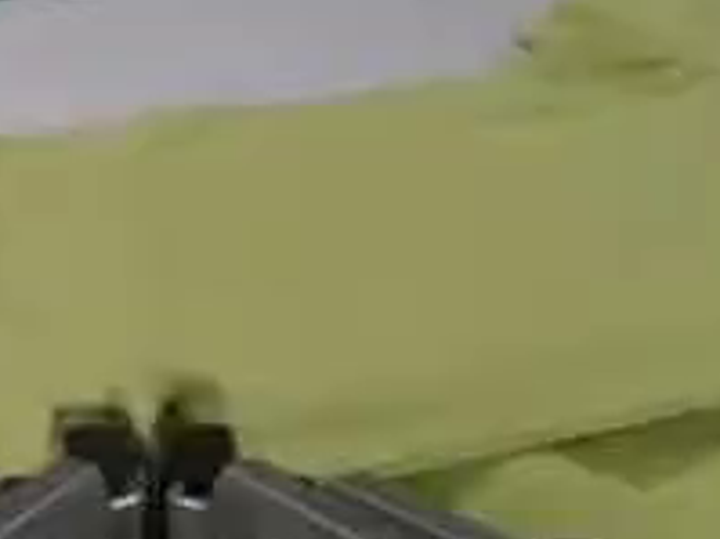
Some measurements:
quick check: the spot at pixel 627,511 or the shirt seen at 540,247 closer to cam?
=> the spot at pixel 627,511
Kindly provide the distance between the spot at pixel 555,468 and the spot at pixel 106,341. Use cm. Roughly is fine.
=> 11 centimeters
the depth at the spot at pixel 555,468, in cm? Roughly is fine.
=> 29 centimeters
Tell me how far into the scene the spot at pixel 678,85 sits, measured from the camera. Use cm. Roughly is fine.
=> 51 centimeters
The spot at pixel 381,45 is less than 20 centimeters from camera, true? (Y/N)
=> N
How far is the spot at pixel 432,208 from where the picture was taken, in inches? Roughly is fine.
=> 16 inches
